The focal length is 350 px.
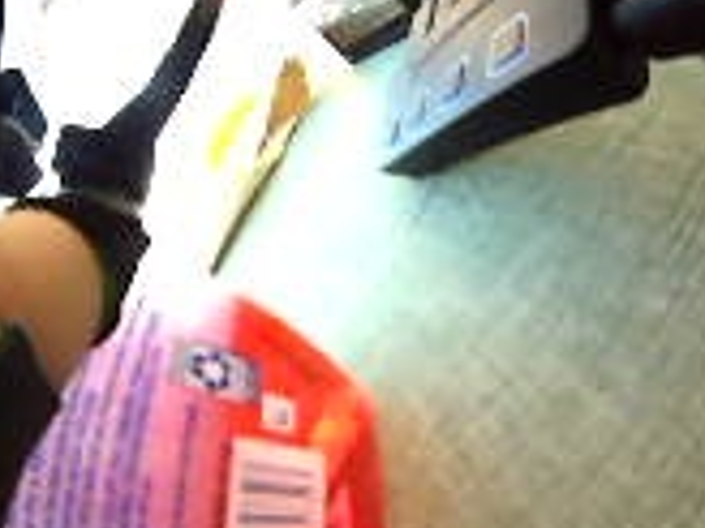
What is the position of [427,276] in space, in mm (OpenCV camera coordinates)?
(23, 4, 106)

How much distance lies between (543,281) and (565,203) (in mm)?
21

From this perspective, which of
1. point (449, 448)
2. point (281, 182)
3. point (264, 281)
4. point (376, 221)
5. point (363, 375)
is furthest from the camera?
point (281, 182)

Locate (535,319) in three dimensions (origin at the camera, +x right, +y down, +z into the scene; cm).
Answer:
(4.0, 1.1, 7.0)

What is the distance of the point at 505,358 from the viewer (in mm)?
71

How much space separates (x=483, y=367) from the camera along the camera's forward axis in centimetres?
7.4

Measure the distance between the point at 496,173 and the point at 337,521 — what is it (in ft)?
0.343

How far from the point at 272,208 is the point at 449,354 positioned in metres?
0.206

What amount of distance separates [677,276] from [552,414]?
1.42 inches

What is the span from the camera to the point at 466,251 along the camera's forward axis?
9.9 cm

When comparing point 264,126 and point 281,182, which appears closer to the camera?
point 281,182

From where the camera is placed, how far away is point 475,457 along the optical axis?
0.062m

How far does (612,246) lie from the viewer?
0.203 ft

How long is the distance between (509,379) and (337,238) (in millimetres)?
110

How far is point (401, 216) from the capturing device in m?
0.135

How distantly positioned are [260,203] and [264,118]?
0.151 metres

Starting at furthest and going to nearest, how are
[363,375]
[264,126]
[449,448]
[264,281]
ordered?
[264,126] → [264,281] → [363,375] → [449,448]

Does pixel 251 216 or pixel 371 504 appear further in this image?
pixel 251 216

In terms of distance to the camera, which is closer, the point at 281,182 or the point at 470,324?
the point at 470,324

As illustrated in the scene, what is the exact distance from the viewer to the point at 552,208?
3.11 inches

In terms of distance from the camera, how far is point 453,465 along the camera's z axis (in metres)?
0.065

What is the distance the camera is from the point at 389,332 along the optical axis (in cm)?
10.5

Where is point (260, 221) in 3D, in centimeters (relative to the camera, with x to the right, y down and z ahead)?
(-7.1, -3.4, 26.7)
